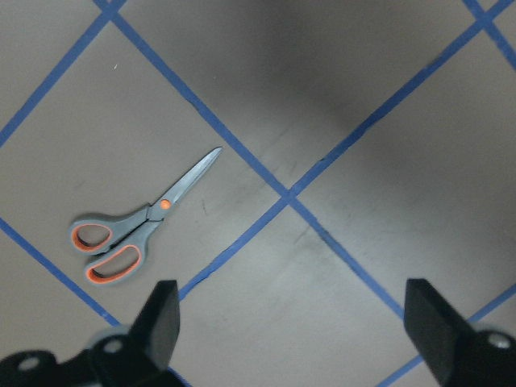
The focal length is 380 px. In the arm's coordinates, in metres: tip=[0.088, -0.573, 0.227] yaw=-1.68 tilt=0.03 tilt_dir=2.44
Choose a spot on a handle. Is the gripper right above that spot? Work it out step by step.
Handle: at (135, 242)
Where the gripper would land: (285, 178)
Error right in the picture ≈ -0.155 m
Error up in the picture ≈ -0.063 m
Picture right, in the arm's axes = (cos(yaw), sin(yaw)) = (cos(-1.68), sin(-1.68)) = (-0.109, -0.994)
Picture up, in the arm's axes = (-sin(yaw), cos(yaw)) = (0.994, -0.109)
Move = error right * picture right + error up * picture up = -0.155 * (-0.109, -0.994) + (-0.063) * (0.994, -0.109) = (-0.046, 0.161) m
Goal = tip + move = (0.088, -0.573) + (-0.046, 0.161) = (0.042, -0.412) m
Distance to move = sqrt((-0.046)^2 + 0.161^2) = 0.167 m
Lined up (within 0.02 m)? 0.167 >= 0.02, so no
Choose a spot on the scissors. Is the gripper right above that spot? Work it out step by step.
Scissors: at (118, 238)
Where the gripper would land: (285, 178)
Error right in the picture ≈ -0.172 m
Error up in the picture ≈ -0.059 m
Picture right, in the arm's axes = (cos(yaw), sin(yaw)) = (cos(-1.68), sin(-1.68)) = (-0.109, -0.994)
Picture up, in the arm's axes = (-sin(yaw), cos(yaw)) = (0.994, -0.109)
Move = error right * picture right + error up * picture up = -0.172 * (-0.109, -0.994) + (-0.059) * (0.994, -0.109) = (-0.040, 0.177) m
Goal = tip + move = (0.088, -0.573) + (-0.040, 0.177) = (0.048, -0.396) m
Distance to move = sqrt((-0.040)^2 + 0.177^2) = 0.181 m
Lined up (within 0.02 m)? 0.181 >= 0.02, so no
